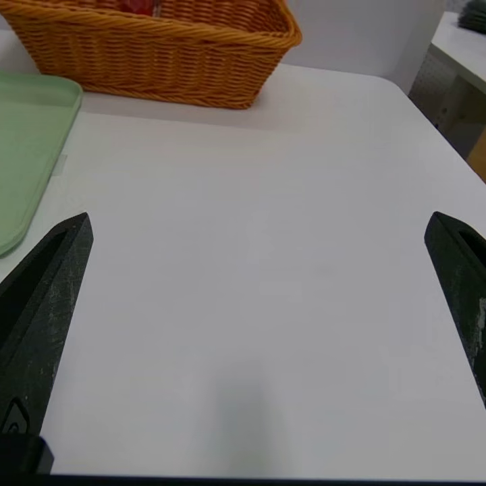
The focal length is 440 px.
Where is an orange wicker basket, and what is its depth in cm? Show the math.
Position in the image: (196, 56)
Edge pixels: (30, 54), (284, 54)
Size in the image = 284 - 30 = 254 px
Actual size ≈ 24.6 cm
Distance = focal length * actual size / size in the image = 440 * 24.6 / 254 = 42.6 cm
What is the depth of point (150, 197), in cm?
33.3
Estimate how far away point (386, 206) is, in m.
0.371
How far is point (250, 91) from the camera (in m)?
0.452
